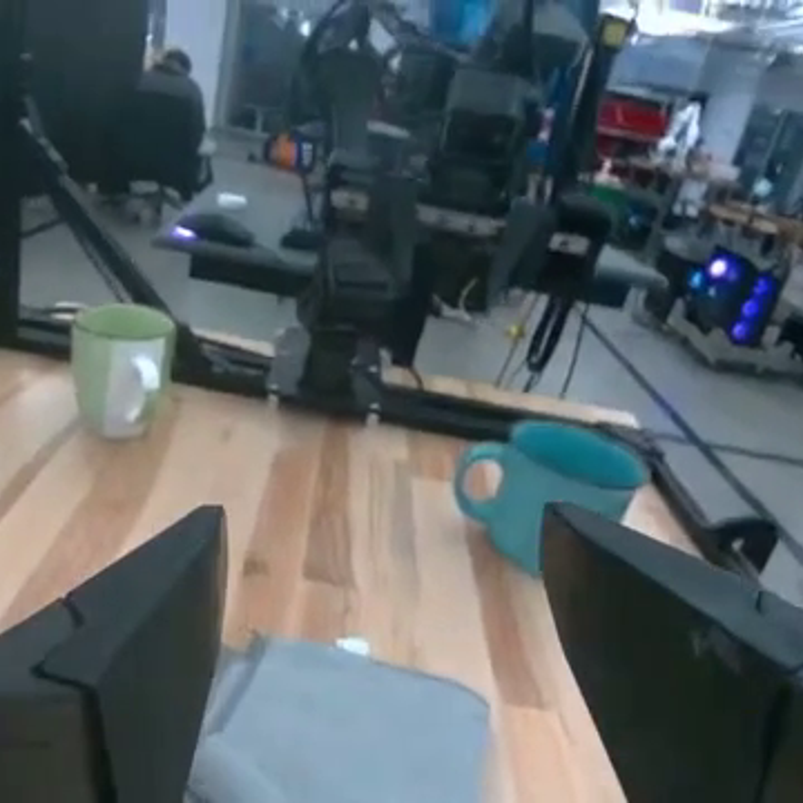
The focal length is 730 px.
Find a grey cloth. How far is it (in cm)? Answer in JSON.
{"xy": [340, 728], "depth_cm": 39.0}
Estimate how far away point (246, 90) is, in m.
4.643
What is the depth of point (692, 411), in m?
3.595
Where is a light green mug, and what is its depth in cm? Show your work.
Position in the image: (121, 333)
Edges: (123, 304), (123, 438)
Size in pixels = 438 - 304 = 134 px
Actual size ≈ 12.0 cm
Depth = focal length · actual size / size in pixels = 730 · 12.0 / 134 = 65.4 cm
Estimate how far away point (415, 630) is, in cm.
49.8
